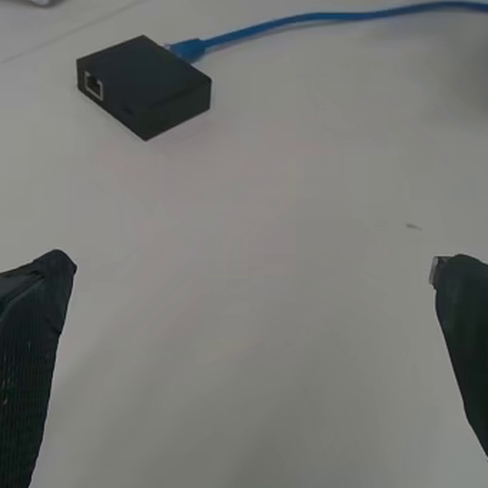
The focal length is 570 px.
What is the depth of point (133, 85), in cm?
27.0
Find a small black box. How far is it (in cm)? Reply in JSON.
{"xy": [136, 79], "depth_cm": 27.3}
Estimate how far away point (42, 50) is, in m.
0.313
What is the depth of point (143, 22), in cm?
34.3
